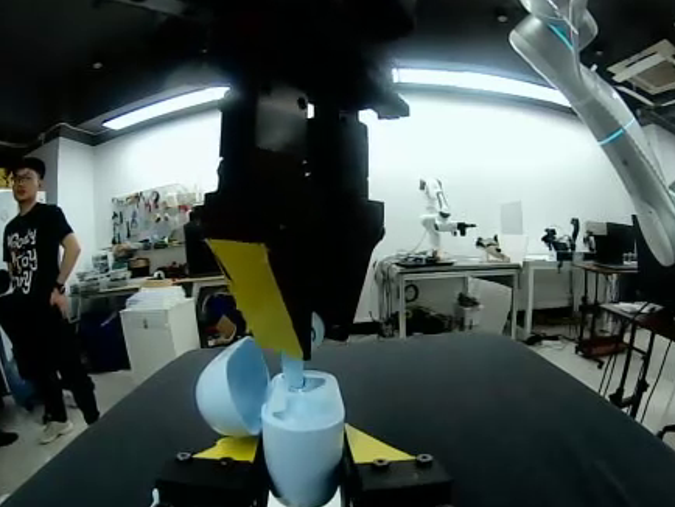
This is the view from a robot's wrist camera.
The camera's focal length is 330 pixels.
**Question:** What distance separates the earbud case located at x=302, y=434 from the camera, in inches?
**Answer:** It's 3.1 in away.

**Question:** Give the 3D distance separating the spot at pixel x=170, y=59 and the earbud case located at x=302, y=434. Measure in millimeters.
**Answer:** roughly 3611 mm

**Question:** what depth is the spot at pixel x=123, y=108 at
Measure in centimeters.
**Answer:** Approximately 263.0 cm.

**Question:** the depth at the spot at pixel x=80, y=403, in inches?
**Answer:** Its depth is about 50.5 in.

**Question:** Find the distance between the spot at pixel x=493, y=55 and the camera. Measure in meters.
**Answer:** Roughly 2.496 m from the viewpoint.

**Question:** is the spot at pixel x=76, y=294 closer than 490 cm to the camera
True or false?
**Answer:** True.

